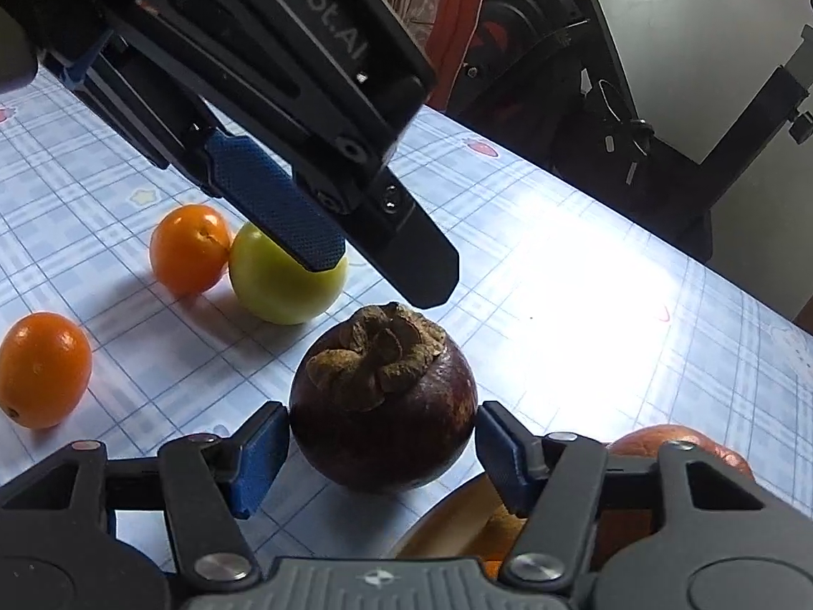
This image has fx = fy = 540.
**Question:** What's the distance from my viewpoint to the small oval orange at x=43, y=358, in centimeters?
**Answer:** The distance between the lens and the small oval orange at x=43, y=358 is 14.3 centimeters.

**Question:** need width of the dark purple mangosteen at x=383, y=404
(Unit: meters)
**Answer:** The physical width of the dark purple mangosteen at x=383, y=404 comes out to 0.047 meters.

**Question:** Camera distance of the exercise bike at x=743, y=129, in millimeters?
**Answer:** The depth of the exercise bike at x=743, y=129 is 684 millimeters.

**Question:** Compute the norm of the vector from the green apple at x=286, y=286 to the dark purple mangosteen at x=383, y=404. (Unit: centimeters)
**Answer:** The distance separating the green apple at x=286, y=286 and the dark purple mangosteen at x=383, y=404 is roughly 8.7 centimeters.

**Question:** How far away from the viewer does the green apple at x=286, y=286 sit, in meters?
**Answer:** Along the camera's viewing axis, the green apple at x=286, y=286 is 0.194 meters out.

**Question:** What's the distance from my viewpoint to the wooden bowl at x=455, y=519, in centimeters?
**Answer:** From where the picture was taken, the wooden bowl at x=455, y=519 is about 13.4 centimeters away.

